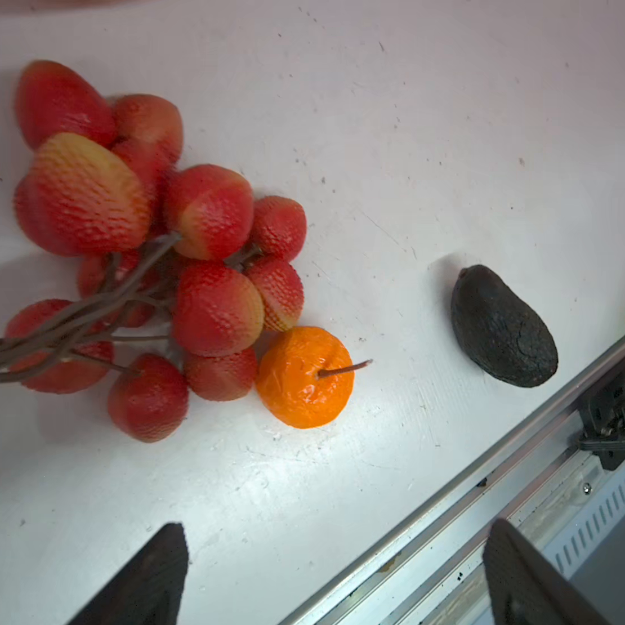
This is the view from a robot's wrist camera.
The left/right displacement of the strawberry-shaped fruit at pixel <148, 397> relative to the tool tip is 3.2 in to the left.
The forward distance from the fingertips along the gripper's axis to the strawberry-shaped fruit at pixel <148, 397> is 3.2 in.
